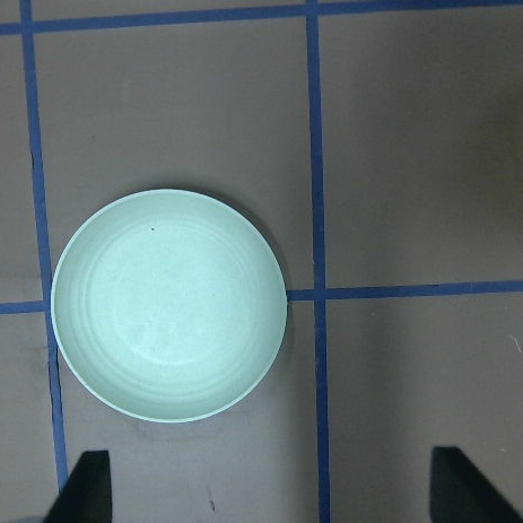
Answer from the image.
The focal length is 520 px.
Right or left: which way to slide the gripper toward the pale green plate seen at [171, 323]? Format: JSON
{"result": "left"}
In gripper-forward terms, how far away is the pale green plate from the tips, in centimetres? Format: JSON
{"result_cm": 30.9}
